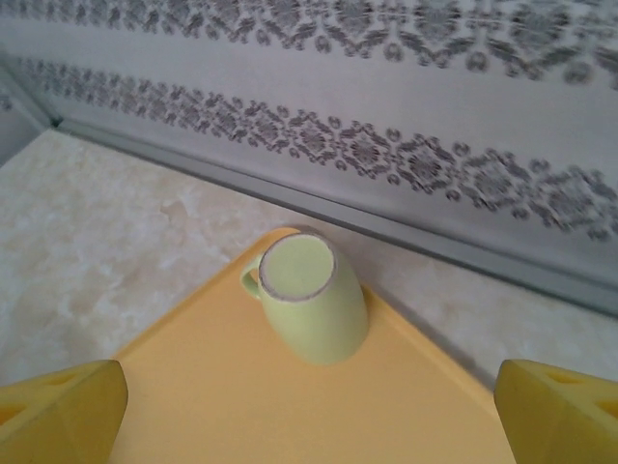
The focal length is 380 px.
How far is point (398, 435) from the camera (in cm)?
28.6
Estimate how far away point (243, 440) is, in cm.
30.5
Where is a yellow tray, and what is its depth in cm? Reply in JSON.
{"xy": [222, 395], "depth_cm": 32.9}
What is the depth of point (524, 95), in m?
0.253
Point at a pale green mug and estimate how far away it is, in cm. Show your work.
Pixel: (307, 290)
Edges: (273, 327), (352, 270)
Size in pixels = sqrt((352 - 273)**2 + (327 - 270)**2) = 97 px
Actual size ~ 7.1 cm
Depth = focal length * actual size / size in pixels = 380 * 7.1 / 97 = 27.8 cm
